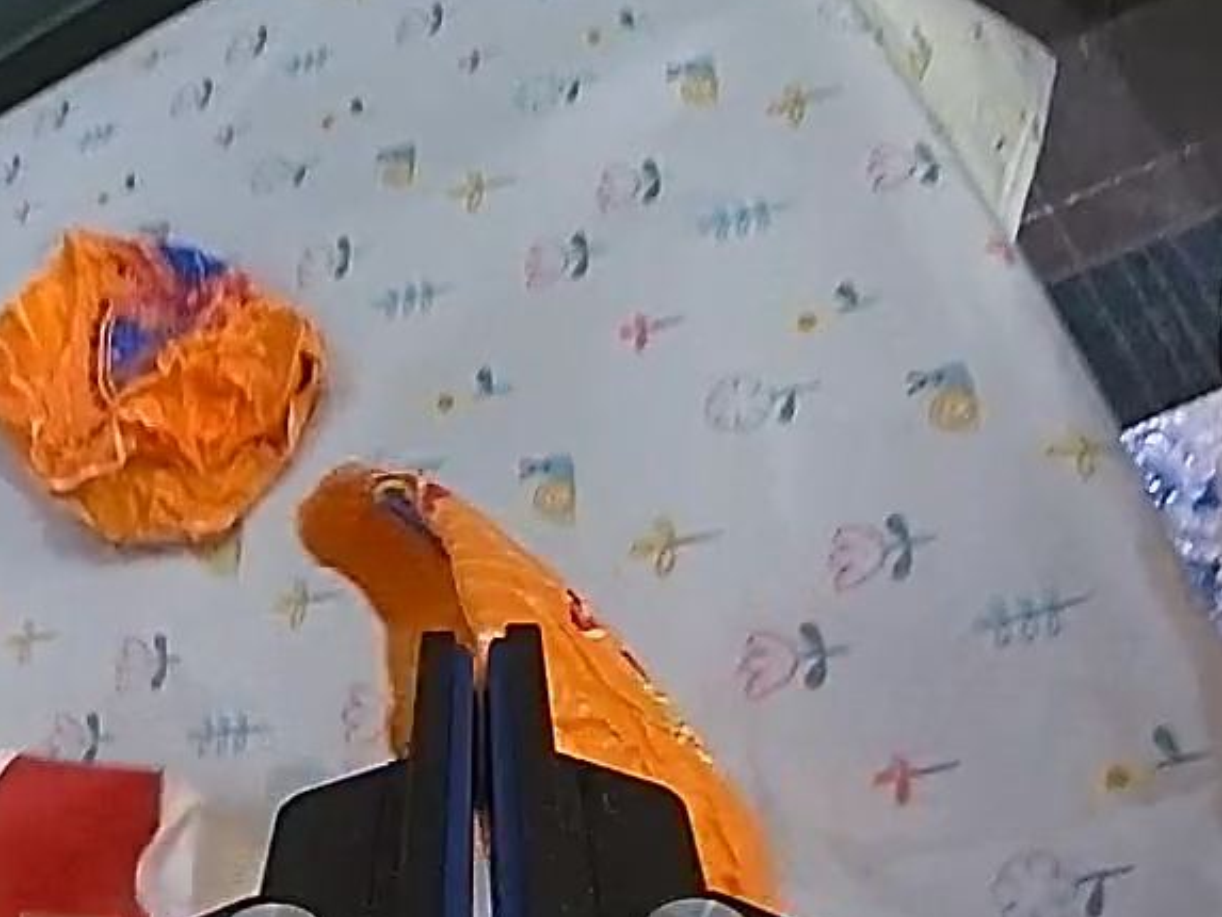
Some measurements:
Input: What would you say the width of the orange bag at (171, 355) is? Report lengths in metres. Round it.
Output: About 0.09 m.
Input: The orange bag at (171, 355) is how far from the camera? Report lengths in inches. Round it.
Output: Its depth is about 15 in.
